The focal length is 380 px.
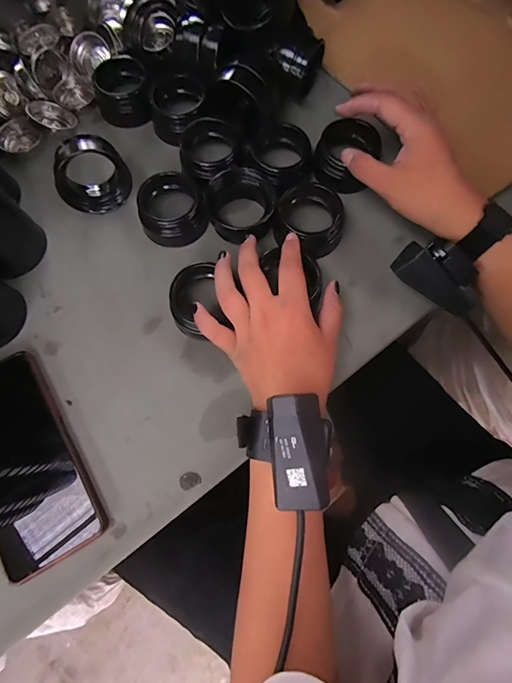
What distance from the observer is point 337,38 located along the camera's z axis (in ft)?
1.412

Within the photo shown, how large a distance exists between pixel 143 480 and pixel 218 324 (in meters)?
0.137

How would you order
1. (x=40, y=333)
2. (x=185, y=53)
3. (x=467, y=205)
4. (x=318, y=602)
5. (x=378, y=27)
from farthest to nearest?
(x=378, y=27)
(x=185, y=53)
(x=40, y=333)
(x=467, y=205)
(x=318, y=602)

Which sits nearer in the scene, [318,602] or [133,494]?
[318,602]

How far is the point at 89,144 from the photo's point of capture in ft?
1.122

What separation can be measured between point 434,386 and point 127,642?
82.1cm

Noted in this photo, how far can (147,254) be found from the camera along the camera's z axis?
0.361 m

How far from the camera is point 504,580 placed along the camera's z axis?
0.200 metres

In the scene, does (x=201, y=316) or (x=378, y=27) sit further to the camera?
(x=378, y=27)

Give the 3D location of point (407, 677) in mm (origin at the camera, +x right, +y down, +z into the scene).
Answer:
(75, 166, 188)

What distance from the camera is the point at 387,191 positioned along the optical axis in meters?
0.315

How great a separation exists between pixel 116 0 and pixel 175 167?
0.195m

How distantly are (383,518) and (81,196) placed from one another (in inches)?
15.56

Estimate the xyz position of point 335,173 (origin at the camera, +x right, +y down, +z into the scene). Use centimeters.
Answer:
(7.7, -16.2, 36.7)

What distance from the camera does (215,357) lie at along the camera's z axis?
32.7cm

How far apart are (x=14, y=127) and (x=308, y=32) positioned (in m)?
0.312

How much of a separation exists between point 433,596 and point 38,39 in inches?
25.03

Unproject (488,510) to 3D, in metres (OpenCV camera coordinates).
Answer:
(0.189, 0.138, 0.309)

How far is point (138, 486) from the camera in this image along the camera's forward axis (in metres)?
0.302

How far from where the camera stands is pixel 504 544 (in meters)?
0.228

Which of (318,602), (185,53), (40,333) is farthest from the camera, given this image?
(185,53)

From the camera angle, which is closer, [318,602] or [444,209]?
[318,602]

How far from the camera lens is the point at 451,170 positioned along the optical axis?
29.6cm
